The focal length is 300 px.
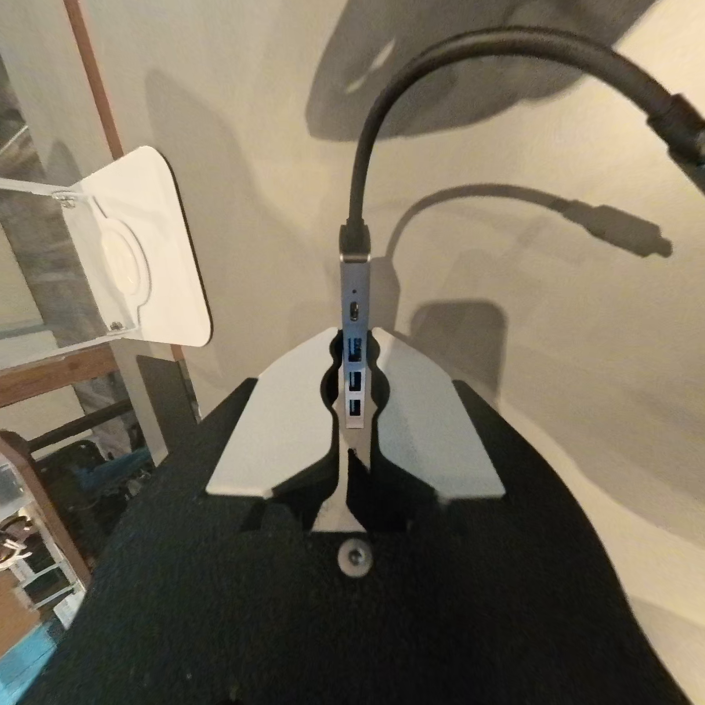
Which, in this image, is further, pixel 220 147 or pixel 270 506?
pixel 220 147

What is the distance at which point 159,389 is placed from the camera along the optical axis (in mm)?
373

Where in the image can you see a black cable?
(438, 49)

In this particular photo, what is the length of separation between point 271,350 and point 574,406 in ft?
0.667

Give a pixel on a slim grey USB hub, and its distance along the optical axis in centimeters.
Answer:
[355,305], 11.2 centimeters

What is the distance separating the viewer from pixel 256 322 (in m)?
0.242

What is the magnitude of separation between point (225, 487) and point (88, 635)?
27 millimetres

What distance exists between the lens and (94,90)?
24.8 cm

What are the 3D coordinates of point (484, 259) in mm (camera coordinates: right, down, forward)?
(64, -45, 144)

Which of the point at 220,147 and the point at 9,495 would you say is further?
the point at 9,495

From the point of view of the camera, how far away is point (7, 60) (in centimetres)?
30.2

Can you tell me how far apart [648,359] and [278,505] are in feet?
0.513

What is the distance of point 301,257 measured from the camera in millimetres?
198

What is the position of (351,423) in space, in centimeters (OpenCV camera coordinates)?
(-0.1, 3.7, 15.4)

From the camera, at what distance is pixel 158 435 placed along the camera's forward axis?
1.390 ft

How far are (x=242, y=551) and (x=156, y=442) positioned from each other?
0.484 meters

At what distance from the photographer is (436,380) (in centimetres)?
9.6

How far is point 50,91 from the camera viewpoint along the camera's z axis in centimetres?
28.1
